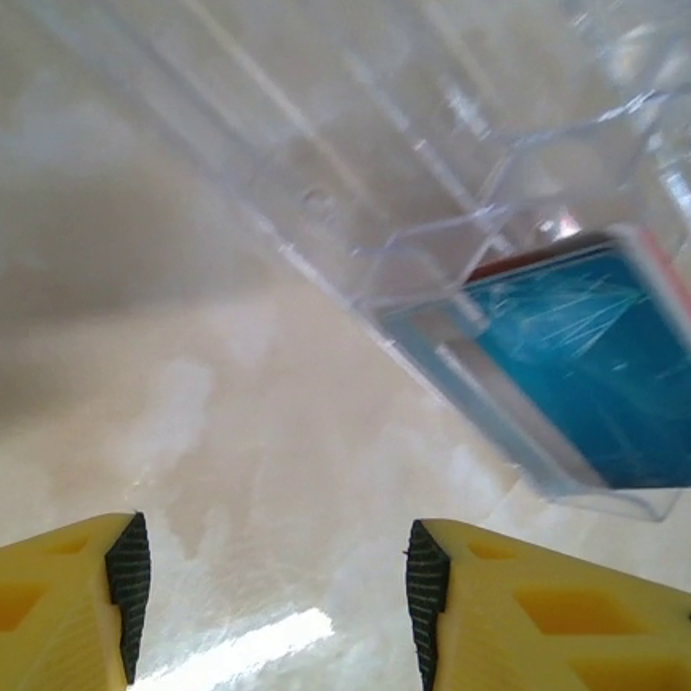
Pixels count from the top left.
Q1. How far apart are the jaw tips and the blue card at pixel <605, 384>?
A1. roughly 0.084 m

